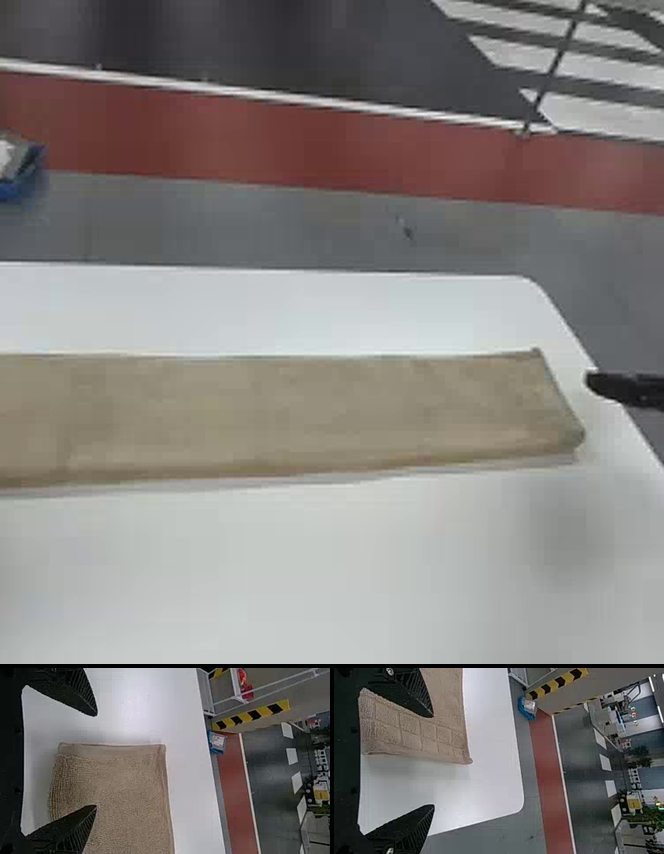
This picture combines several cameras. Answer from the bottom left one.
> Which is farther away in this picture, the point at 303,775 or the towel at 128,787?
The point at 303,775.
> Tell me which of the point at 278,841 and the point at 218,718 is more distant from the lens.
The point at 278,841.
> How far is the point at 36,805 from me, looking through this camera in centimetres?
16.9 cm.
> What's the distance to the point at 93,728 from the camera position in centimetres?
22.1 cm.
